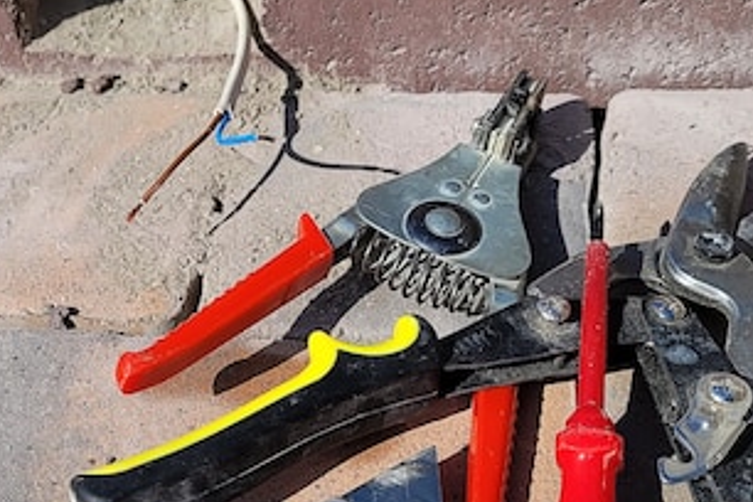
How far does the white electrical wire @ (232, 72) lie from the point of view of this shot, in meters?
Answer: 0.719
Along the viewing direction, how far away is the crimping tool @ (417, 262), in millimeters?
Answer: 633
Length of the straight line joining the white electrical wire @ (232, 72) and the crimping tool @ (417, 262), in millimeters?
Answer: 122
